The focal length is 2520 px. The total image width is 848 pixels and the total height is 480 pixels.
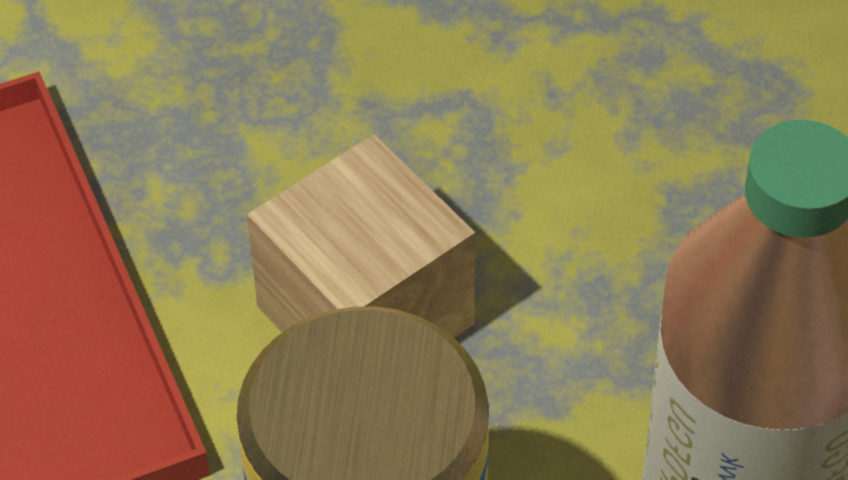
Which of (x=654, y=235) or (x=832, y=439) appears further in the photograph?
(x=654, y=235)

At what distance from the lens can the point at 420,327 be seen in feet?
2.46

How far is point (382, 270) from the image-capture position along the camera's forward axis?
2.729 ft

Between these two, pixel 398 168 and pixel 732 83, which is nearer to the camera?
pixel 398 168

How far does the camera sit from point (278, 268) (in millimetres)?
849

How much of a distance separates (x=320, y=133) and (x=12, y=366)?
14.7 centimetres

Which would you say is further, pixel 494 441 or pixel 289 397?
pixel 494 441

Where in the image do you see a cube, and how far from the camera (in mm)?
(362, 244), 838 mm

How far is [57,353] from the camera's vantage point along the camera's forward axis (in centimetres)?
87.5

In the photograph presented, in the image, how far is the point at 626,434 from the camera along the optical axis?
2.812 ft

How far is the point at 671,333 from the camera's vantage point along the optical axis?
2.362ft

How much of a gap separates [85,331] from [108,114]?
10.0 cm

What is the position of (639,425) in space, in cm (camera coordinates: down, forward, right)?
(6.3, 85.9, 7.3)

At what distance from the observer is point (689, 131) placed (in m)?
0.94

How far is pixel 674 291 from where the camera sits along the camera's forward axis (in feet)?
2.35

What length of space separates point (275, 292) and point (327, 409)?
0.14 meters

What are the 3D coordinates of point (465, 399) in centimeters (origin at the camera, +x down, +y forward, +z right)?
(4.7, 73.6, 1.2)

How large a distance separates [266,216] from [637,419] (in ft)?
0.47
